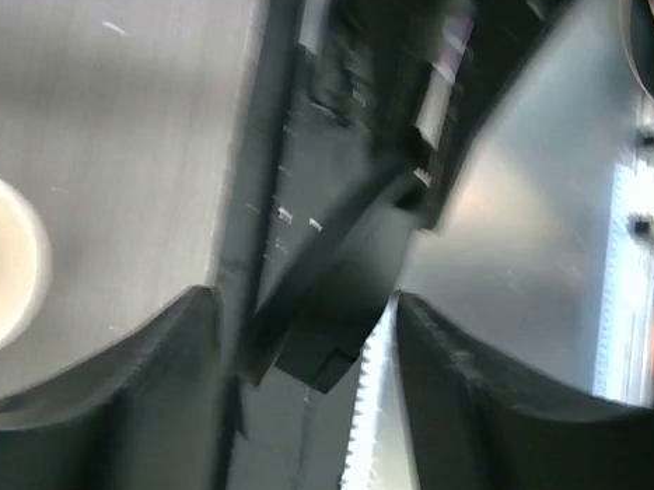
<question>From the camera, how far is the point at <559, 310>?</question>
<answer>62.2 cm</answer>
<question>In this photo, does the point at <558, 361> lie less than 110 cm from the point the shot was taken from? Write 1 for yes and 0 for no.</question>
<answer>1</answer>
<question>Camera-to-point at <122, 16> range?</question>
<answer>35.0 cm</answer>
<question>Let me know the depth of the point at <420, 482>.</question>
<answer>10.6 cm</answer>
<question>The point at <128, 146> is how far from the camera?</question>
<answer>35.3 cm</answer>
